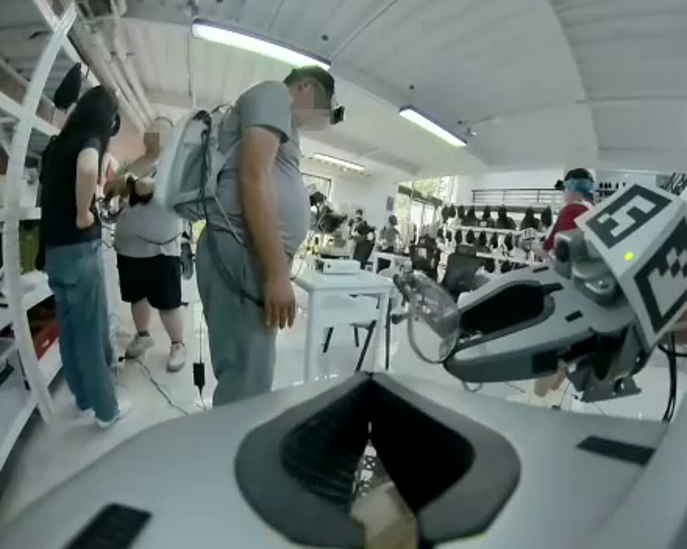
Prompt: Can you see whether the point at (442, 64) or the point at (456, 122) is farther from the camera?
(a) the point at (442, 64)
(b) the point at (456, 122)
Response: b

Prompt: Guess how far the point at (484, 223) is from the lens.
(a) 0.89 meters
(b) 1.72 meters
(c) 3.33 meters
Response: c

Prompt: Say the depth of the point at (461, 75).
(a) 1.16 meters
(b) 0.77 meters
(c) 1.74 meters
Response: c

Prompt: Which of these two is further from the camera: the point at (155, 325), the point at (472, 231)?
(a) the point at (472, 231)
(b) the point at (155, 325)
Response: a

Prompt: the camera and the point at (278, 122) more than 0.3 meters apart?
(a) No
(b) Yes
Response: b

